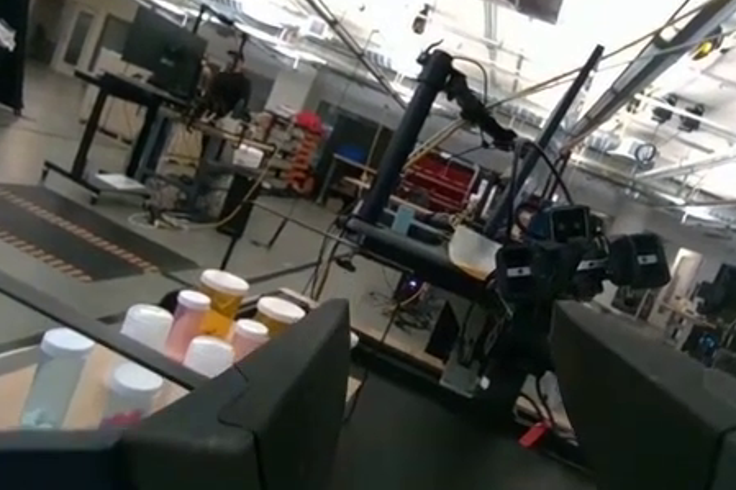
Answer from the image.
In gripper-forward terms, how far away is the white-capped bottle @ (66, 348) from the tips (centimeters)? Return JSON. -> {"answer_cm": 17.2}
In gripper-forward terms, how far away is the cap @ (208, 356) from the tips (centimeters)? Return JSON. -> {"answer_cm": 24.5}
I'm trying to aim at the white-capped bottle @ (66, 348) — tell me the sideways and up/down shift. (in centimeters) Return JSON. Count right and up as positive. -> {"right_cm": -21.1, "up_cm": -11.7}
In the wrist camera image, what side-to-side and up-down translation aligns the tool tip with the cap @ (208, 356) (centimeters)? Return JSON. Positive means right and up. -> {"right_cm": -15.8, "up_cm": -17.0}
